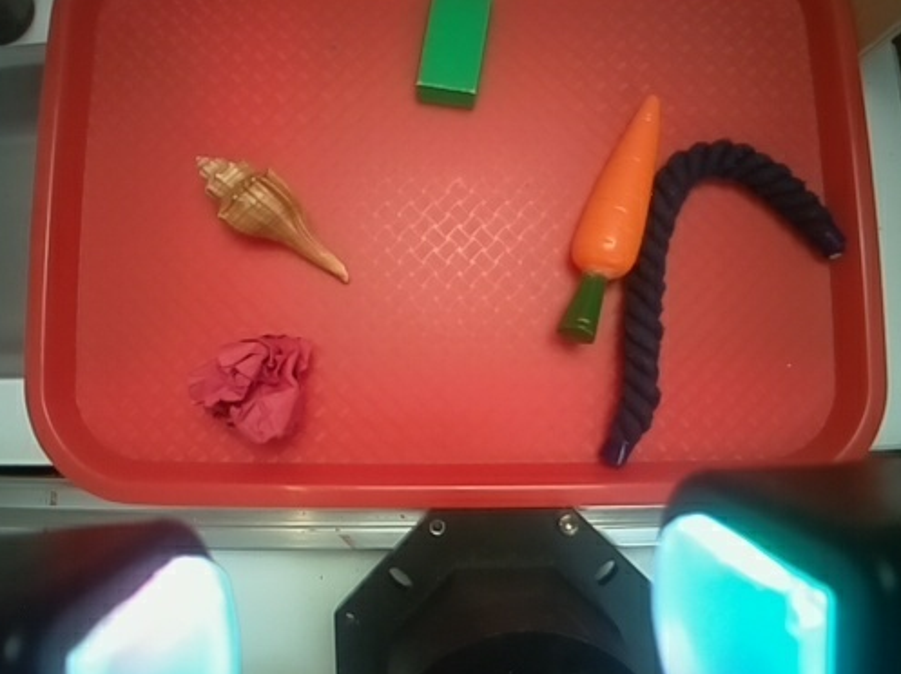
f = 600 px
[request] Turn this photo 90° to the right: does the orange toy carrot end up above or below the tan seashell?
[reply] below
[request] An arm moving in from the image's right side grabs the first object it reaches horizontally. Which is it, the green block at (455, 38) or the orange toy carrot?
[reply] the orange toy carrot
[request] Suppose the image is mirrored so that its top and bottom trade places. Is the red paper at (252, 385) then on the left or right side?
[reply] left
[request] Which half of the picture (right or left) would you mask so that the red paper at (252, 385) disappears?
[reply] left
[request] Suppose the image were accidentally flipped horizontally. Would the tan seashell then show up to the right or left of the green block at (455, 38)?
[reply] right
